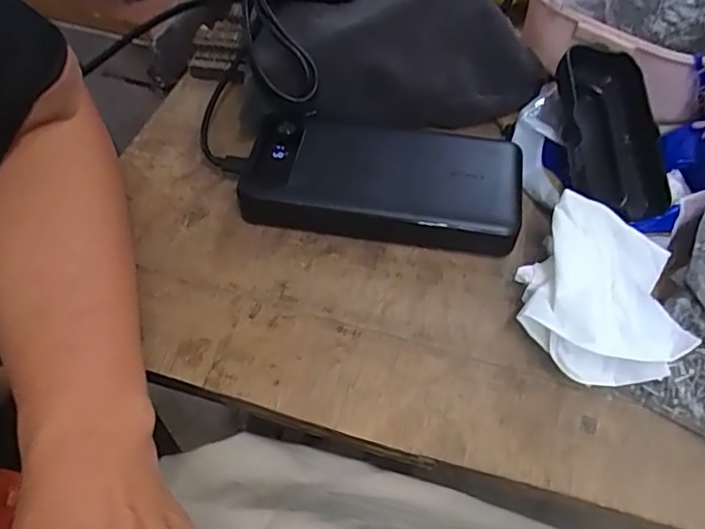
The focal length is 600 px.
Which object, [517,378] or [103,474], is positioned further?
[517,378]

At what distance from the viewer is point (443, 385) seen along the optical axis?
288mm

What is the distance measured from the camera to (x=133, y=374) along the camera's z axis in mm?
265

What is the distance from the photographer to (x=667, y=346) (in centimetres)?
26.3

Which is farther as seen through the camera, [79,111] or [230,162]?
[230,162]

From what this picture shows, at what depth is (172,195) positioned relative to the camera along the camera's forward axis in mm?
357

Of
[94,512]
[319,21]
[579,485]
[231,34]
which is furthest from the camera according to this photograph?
[231,34]

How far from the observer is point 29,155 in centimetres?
27.6

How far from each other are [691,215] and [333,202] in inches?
7.28

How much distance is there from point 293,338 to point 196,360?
0.05 m

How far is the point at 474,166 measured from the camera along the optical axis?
0.33 m

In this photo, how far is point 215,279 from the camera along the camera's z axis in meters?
0.32

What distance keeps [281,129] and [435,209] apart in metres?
0.11

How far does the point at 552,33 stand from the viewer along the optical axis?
0.40 metres

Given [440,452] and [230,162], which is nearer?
[440,452]

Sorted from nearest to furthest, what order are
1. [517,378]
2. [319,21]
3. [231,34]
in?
[517,378], [319,21], [231,34]

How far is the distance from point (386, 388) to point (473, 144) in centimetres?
15.3

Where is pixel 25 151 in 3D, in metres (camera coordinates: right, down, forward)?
(-0.150, -0.052, 0.277)

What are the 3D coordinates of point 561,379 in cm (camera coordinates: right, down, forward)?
(10.2, 5.6, 29.0)

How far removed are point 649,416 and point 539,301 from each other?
0.07 m

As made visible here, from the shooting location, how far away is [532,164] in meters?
0.37

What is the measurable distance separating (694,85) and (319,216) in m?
0.24

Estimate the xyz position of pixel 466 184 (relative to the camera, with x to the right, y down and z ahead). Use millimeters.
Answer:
(64, -45, 332)
